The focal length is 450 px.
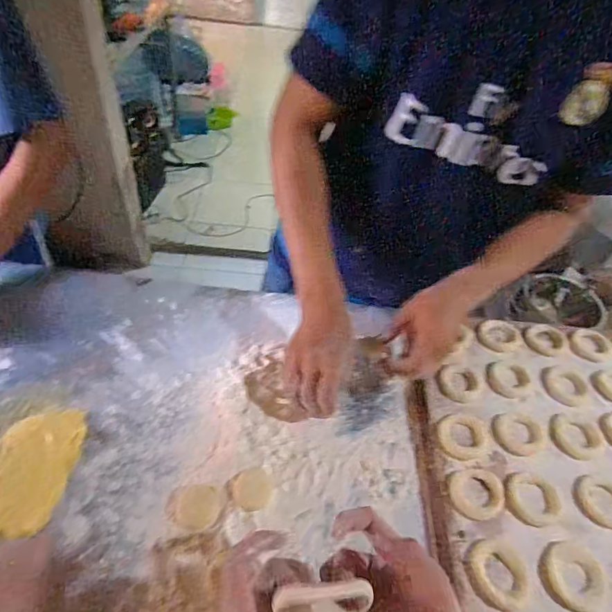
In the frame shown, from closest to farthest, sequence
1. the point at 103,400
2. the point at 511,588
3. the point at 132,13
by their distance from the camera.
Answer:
the point at 511,588 < the point at 103,400 < the point at 132,13

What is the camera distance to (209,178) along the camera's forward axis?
8.926 feet

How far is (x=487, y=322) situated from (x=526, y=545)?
34.2 centimetres

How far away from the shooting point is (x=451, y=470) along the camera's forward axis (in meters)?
0.567

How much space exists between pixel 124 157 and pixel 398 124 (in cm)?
156.6

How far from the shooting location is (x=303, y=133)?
2.065 feet

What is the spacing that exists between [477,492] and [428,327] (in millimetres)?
214

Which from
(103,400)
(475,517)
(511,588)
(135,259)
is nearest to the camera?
(511,588)

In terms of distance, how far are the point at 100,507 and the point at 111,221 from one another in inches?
61.86

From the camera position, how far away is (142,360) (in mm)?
652

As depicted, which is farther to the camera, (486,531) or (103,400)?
(103,400)

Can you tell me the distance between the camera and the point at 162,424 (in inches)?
23.65

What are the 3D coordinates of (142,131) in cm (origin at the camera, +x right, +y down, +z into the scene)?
(-84.1, -89.5, 232.4)

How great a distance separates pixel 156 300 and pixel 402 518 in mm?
486

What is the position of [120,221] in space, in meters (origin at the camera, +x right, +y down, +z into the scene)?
(-0.783, -0.356, 1.913)

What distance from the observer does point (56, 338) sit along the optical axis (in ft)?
2.223

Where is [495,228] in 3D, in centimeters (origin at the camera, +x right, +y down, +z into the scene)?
(28.7, -11.8, 68.6)

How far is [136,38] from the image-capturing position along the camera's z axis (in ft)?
7.654

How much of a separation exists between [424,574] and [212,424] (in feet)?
1.082

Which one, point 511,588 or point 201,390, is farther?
point 201,390

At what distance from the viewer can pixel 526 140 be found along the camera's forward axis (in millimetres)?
590

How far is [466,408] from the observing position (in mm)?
634

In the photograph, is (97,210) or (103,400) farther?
(97,210)
